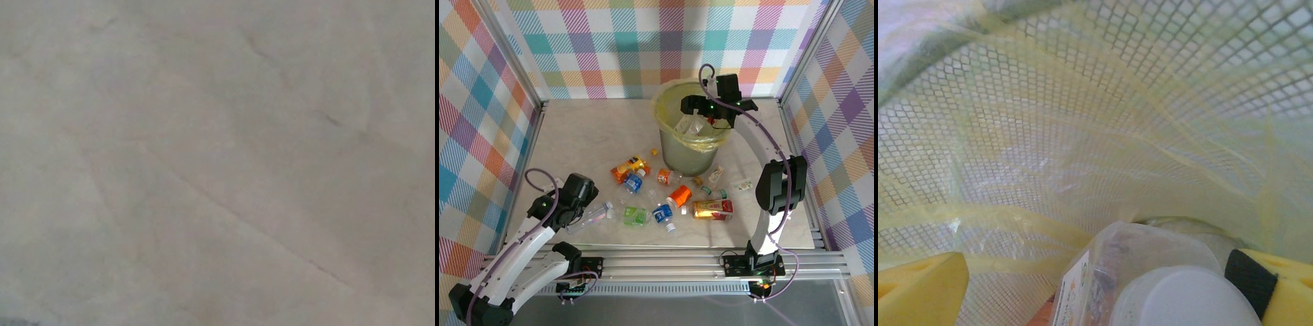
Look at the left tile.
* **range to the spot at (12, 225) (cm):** 20.8
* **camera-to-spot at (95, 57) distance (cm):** 22.2
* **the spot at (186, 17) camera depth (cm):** 23.1
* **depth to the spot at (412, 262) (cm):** 23.7
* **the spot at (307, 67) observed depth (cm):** 23.9
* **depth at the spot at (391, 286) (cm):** 23.3
